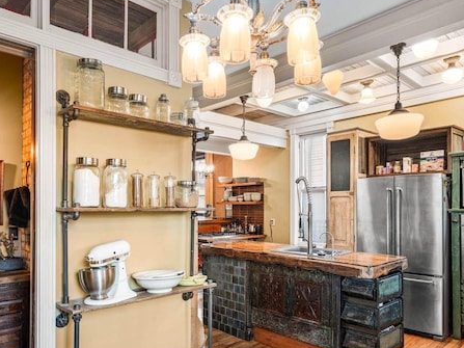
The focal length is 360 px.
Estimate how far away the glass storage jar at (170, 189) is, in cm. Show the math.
Edges: (169, 174), (169, 207)
Actual size ≈ 22.8 cm
Apparent size = 207 - 174 = 33 px
Distance = focal length · actual size / apparent size = 360 · 22.8 / 33 = 248.7 cm
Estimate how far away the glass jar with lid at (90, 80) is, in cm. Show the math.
Edges: (90, 58), (89, 106)
Actual size ≈ 29.1 cm
Apparent size = √((90 - 89)² + (106 - 58)²) = 48 px
Distance = focal length · actual size / apparent size = 360 · 29.1 / 48 = 218.2 cm
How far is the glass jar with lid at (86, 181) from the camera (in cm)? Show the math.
Edges: (86, 156), (86, 207)
Actual size ≈ 30.0 cm
Apparent size = 207 - 156 = 51 px
Distance = focal length · actual size / apparent size = 360 · 30.0 / 51 = 211.8 cm
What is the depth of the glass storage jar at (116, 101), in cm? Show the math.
Edges: (117, 85), (117, 112)
Actual size ≈ 16.9 cm
Apparent size = 112 - 85 = 27 px
Distance = focal length · actual size / apparent size = 360 · 16.9 / 27 = 225.3 cm
